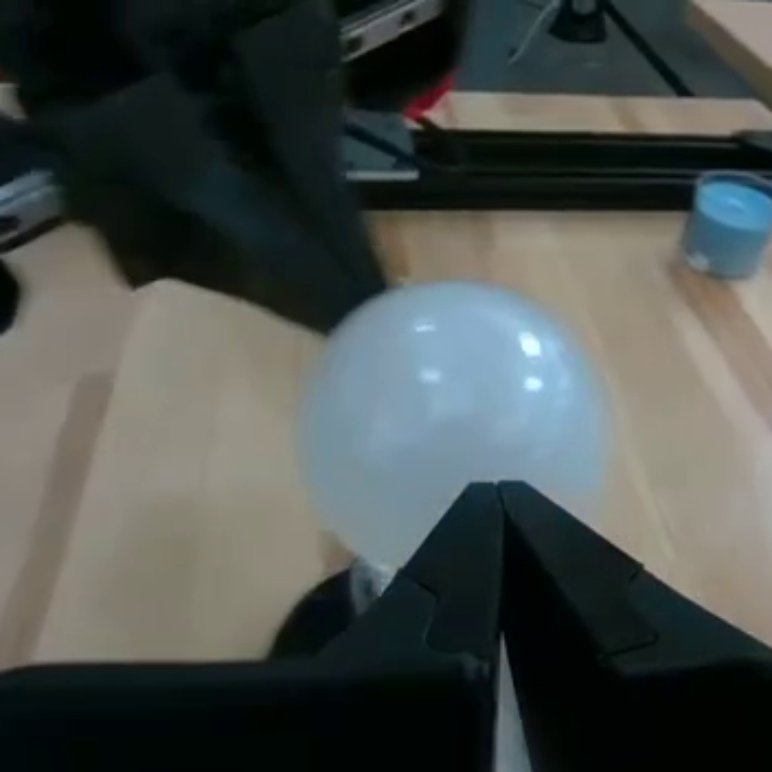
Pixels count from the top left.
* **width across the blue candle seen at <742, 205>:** 1.7 inches
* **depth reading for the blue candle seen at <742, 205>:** 15.8 inches
